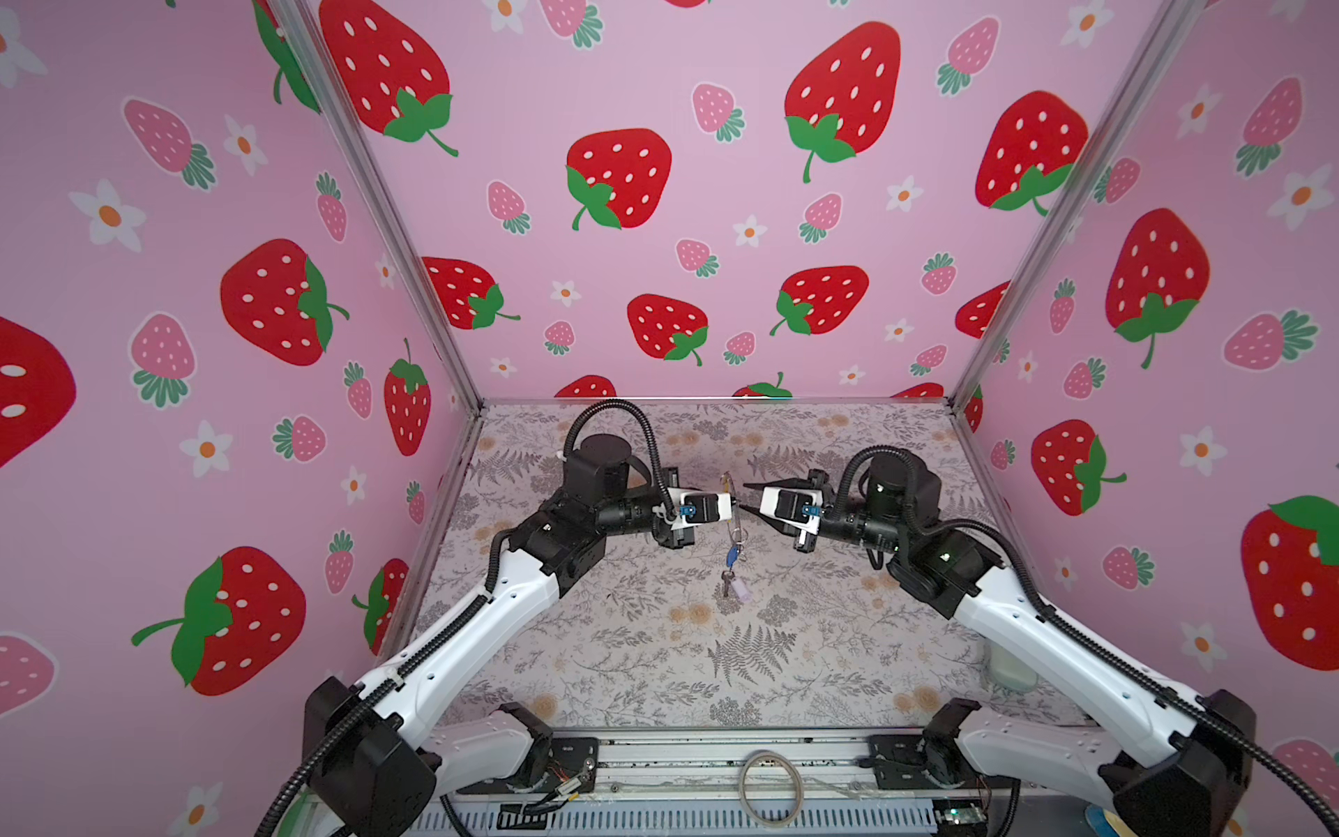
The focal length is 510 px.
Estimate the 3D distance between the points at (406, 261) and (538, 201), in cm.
27.7
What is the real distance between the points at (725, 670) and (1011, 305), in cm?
91.4
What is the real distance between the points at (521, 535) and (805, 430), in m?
0.800
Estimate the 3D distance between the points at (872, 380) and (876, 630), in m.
0.612
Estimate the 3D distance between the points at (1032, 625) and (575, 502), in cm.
46.6
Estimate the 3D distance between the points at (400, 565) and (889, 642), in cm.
91.2
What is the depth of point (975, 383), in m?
1.209
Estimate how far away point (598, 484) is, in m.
0.550
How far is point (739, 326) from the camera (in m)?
1.125
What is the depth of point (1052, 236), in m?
0.926
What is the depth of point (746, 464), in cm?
112.5
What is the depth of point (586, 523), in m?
0.570
